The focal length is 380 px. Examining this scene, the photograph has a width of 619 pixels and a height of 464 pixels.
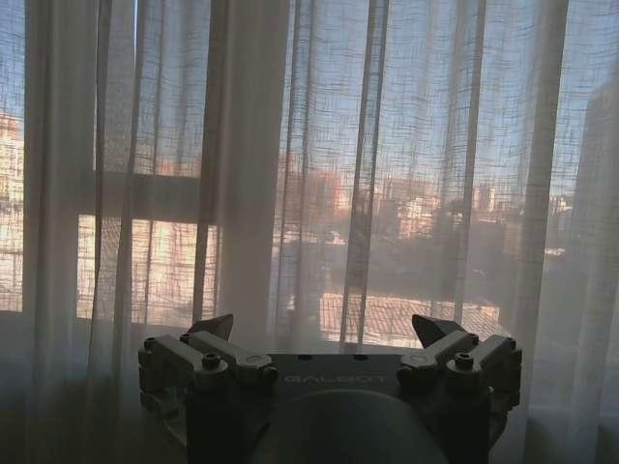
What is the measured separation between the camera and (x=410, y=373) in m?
0.109

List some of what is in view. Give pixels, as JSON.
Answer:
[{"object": "curtains", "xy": [243, 164]}]
